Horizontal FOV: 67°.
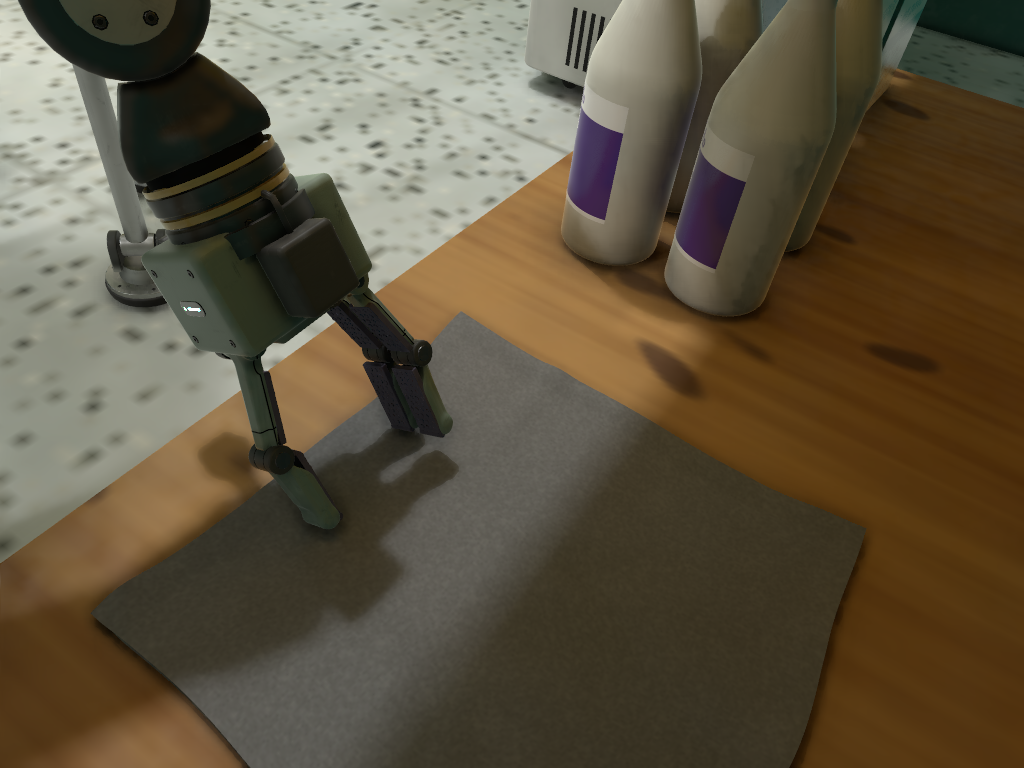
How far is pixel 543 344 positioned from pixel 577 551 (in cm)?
17.6

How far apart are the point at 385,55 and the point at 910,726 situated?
1473 millimetres

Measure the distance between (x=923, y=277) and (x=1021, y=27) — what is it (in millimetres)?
1652

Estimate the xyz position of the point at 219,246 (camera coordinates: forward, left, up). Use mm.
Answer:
(335, 126, 59)

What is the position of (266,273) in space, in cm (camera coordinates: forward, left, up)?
(35.1, 11.0, 5.0)

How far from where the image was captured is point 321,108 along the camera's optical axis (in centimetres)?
134.9

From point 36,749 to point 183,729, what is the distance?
0.198 feet

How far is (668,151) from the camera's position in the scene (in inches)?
22.40

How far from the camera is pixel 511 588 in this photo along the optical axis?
413 millimetres

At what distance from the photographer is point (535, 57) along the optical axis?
1437 mm

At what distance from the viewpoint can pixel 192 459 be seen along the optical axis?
0.46 m

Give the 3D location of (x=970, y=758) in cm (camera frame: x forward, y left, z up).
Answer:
(37.7, -22.2, -18.1)

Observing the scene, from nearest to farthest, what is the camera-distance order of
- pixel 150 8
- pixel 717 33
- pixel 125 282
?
pixel 150 8 → pixel 717 33 → pixel 125 282

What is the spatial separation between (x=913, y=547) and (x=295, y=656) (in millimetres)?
356

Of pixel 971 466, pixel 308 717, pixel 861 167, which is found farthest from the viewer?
pixel 861 167

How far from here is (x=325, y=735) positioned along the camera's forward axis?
352 millimetres

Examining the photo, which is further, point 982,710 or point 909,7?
point 909,7

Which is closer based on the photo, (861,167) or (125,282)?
(861,167)

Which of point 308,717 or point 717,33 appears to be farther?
point 717,33

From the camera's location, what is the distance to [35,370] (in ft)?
2.81

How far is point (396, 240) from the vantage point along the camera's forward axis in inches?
43.11

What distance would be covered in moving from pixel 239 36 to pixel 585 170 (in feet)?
4.00

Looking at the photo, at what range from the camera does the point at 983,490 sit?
1.649ft
